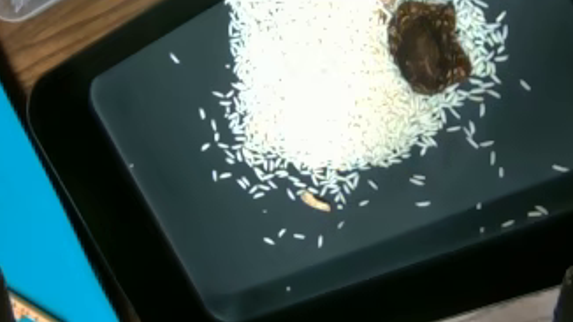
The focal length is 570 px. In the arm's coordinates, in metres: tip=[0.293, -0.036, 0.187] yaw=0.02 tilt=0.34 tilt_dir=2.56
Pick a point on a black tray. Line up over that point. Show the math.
Black tray: at (246, 307)
Where the gripper would land: (393, 71)
Offset right in the picture ≈ -0.077 m
Offset up in the picture ≈ -0.146 m
Picture right, in the arm's axes = (cos(yaw), sin(yaw)) = (cos(0.02), sin(0.02)) = (1.000, 0.020)
Picture up, in the arm's axes = (-sin(yaw), cos(yaw)) = (-0.020, 1.000)
Move = offset right · picture right + offset up · picture up = -0.077 · (1.000, 0.020) + (-0.146) · (-0.020, 1.000) = (-0.074, -0.148) m
Goal = tip + move = (0.293, -0.036) + (-0.074, -0.148) = (0.219, -0.184) m
Distance to move = √((-0.074)² + (-0.148)²) = 0.165 m
Lined up already (within 0.02 m)? 0.165 ≥ 0.02, so no
